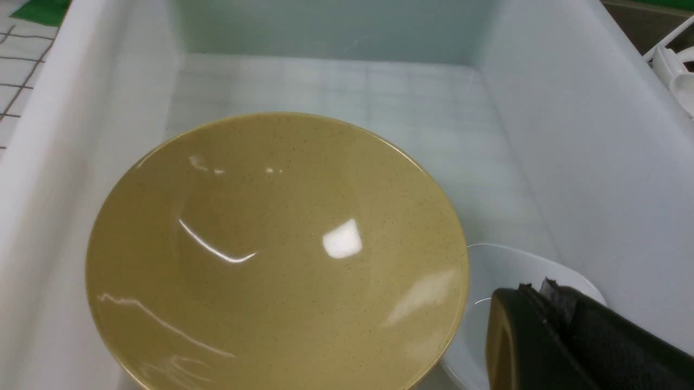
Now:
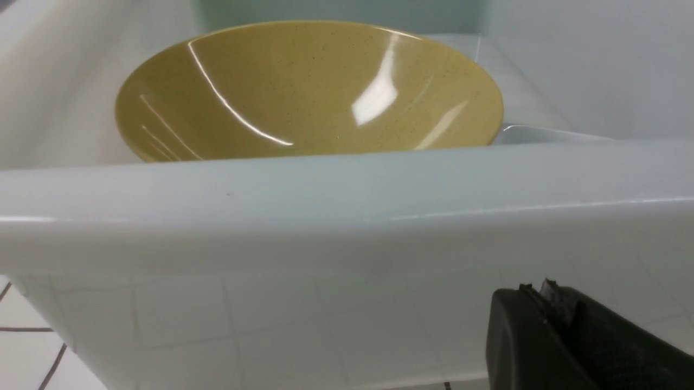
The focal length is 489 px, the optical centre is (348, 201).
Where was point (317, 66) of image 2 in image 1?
[297, 160]
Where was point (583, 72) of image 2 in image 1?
[562, 172]
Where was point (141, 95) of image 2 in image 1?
[114, 241]
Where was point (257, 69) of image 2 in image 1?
[236, 165]
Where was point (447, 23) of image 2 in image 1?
[441, 54]
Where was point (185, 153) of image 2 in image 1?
[159, 288]
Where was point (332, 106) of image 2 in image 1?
[309, 204]
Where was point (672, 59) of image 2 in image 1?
[643, 217]
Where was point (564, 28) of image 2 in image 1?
[552, 117]
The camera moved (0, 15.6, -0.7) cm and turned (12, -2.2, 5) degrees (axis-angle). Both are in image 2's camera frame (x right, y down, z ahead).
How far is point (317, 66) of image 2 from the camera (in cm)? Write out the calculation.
Same point in image 1: (297, 160)
Lens distortion: small
Corrected for the turn = (297, 160) rotated by (-12, 2.2, -5) degrees = (317, 266)
Parallax in y = 266 - 66 = 200 px
Pixels from centre = 266 - 201 = 65 px
Depth = (focal length * move down - pixels from centre * move ahead) / parallax = (489 * 15.6 - 65 * (-0.7)) / 200 = (7628.4 - (-45.5)) / 200 = 7673.9 / 200 = 38.4 cm
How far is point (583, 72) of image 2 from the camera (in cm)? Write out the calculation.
Same point in image 1: (562, 172)
Lens distortion: small
Corrected for the turn = (562, 172) rotated by (-12, 2.2, -5) degrees = (587, 255)
Parallax in y = 255 - 72 = 183 px
Pixels from centre = 255 - 201 = 54 px
Depth = (focal length * move down - pixels from centre * move ahead) / parallax = (489 * 15.6 - 54 * (-0.7)) / 183 = (7628.4 - (-37.8)) / 183 = 7666.2 / 183 = 41.9 cm
